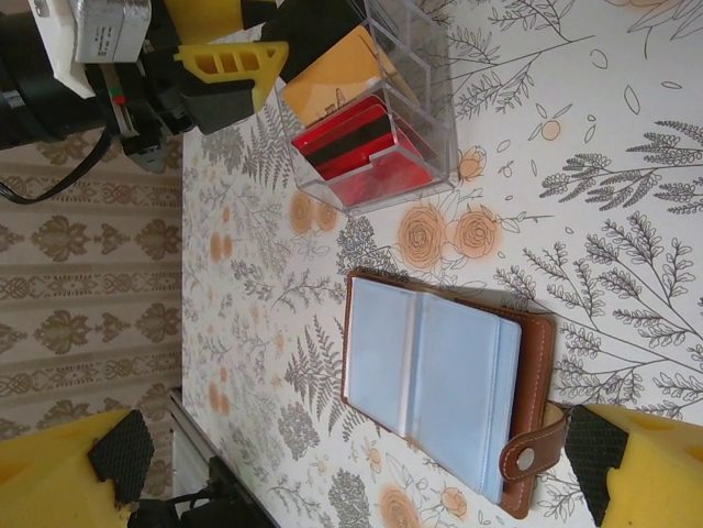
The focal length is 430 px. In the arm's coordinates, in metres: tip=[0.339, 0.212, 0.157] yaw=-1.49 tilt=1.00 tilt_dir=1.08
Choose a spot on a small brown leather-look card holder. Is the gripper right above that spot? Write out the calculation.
Small brown leather-look card holder: at (538, 422)
Where the gripper would land: (626, 349)
Error right in the picture ≈ -0.038 m
Error up in the picture ≈ -0.039 m
Picture right, in the arm's axes = (cos(yaw), sin(yaw)) = (cos(-1.49), sin(-1.49)) = (0.081, -0.997)
Picture up, in the arm's axes = (-sin(yaw), cos(yaw)) = (0.997, 0.081)
Move = error right × picture right + error up × picture up = -0.038 × (0.081, -0.997) + (-0.039) × (0.997, 0.081) = (-0.042, 0.035) m
New position = tip + move = (0.339, 0.212) + (-0.042, 0.035) = (0.297, 0.247) m
Distance to move = √((-0.042)² + 0.035²) = 0.055 m
Lined up (within 0.02 m)? 0.055 ≥ 0.02, so no
